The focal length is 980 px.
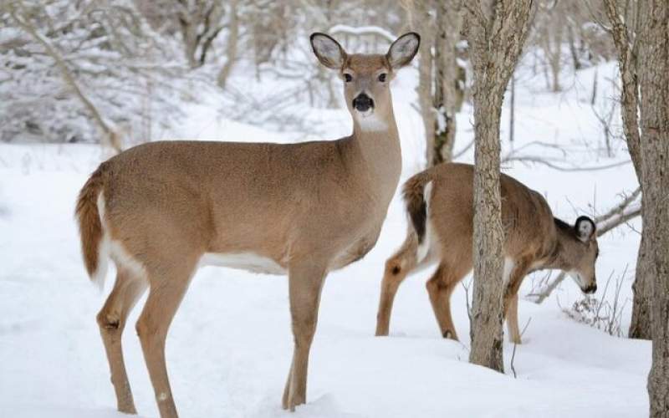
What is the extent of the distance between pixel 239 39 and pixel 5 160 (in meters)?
10.1

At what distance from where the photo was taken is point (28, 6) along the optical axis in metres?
12.6

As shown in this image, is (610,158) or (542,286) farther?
(610,158)

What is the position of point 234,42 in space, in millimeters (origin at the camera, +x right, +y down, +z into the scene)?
(-1934, -3228, 18969)

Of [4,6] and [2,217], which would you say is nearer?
[2,217]

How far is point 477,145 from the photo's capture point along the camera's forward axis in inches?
216

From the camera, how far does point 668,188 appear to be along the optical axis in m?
4.71

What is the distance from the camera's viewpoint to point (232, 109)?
15.8 meters

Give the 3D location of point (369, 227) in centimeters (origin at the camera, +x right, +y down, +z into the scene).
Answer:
(20, 11, 558)

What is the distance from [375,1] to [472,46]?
14094 mm

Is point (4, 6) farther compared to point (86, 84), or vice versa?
point (86, 84)

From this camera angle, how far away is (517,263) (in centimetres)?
788

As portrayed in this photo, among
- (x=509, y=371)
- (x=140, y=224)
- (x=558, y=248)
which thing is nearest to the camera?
(x=140, y=224)

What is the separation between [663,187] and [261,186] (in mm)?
2138

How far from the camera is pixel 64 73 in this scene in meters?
12.4

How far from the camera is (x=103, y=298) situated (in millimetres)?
7945

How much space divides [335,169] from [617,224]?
3901 millimetres

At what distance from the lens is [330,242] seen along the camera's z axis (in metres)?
5.42

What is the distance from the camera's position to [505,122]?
725 inches

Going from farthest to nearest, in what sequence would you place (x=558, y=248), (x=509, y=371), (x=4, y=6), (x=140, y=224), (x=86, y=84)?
(x=86, y=84) > (x=4, y=6) > (x=558, y=248) > (x=509, y=371) > (x=140, y=224)

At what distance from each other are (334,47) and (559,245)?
350cm

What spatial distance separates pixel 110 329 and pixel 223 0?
631 inches

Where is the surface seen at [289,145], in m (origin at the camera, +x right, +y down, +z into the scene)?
(-0.26, -0.38, 5.80)
